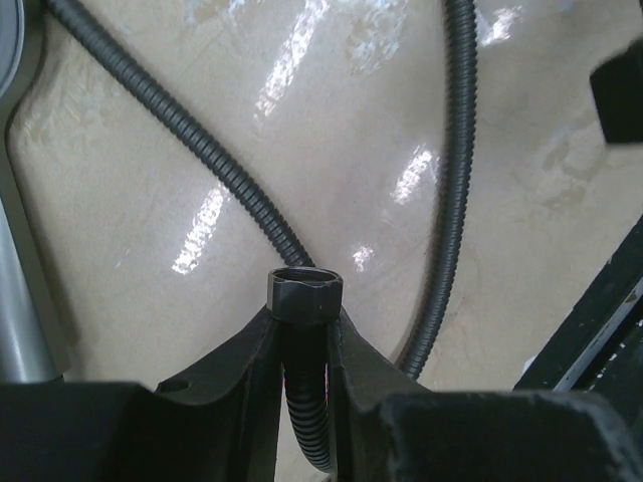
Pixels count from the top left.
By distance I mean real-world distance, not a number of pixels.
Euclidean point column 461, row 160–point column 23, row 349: 24.1 centimeters.
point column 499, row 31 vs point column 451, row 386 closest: Point column 499, row 31.
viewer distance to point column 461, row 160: 20.5 centimeters.
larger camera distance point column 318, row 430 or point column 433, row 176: Point column 433, row 176.
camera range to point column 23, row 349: 19.1 centimeters.
